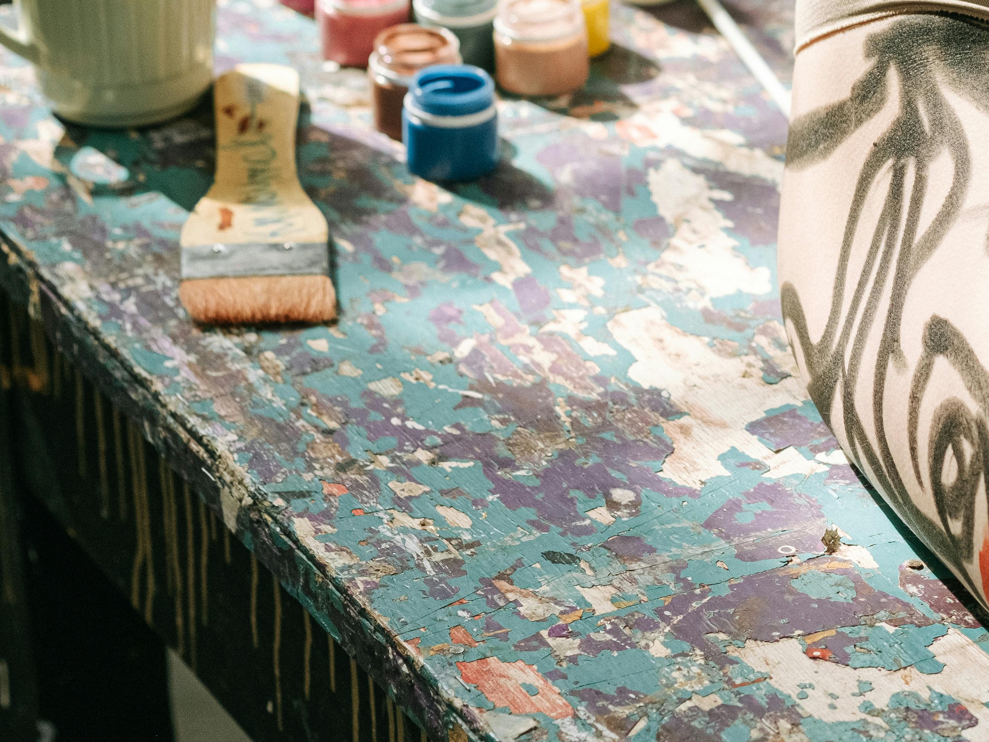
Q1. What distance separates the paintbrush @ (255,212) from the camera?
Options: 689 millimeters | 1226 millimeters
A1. 1226 millimeters

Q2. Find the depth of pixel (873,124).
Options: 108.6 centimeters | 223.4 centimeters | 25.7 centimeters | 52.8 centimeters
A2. 108.6 centimeters

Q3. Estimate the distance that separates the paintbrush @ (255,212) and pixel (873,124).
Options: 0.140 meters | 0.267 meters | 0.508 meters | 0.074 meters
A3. 0.267 meters

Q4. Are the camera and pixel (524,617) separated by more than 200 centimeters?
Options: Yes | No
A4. No

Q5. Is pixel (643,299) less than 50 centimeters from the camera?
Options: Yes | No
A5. No

